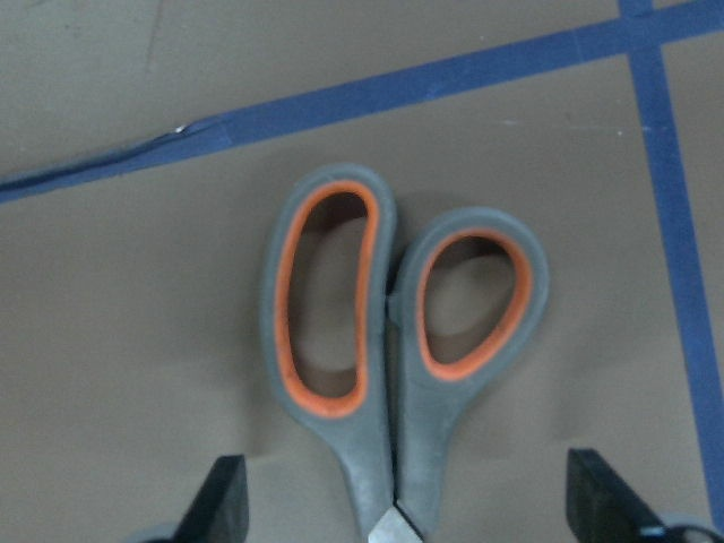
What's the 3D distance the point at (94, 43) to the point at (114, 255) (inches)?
Approx. 2.3 in.
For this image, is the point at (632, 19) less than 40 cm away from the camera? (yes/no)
Yes.
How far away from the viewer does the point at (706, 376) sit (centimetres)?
Approx. 15.6 cm.
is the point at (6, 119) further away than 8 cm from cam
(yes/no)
Yes.
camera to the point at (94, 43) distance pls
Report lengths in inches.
Approx. 5.6 in.
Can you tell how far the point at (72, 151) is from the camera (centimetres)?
Approx. 14.4 cm.
